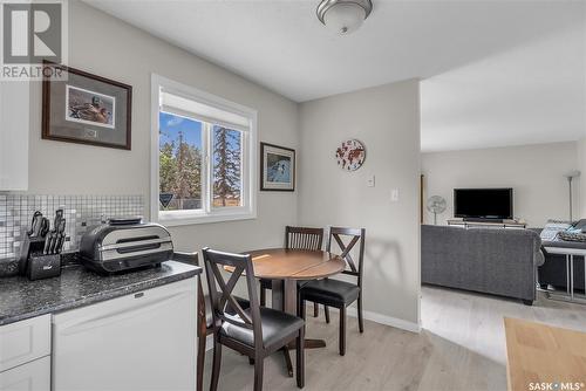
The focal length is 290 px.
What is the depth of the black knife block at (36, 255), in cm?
135.7
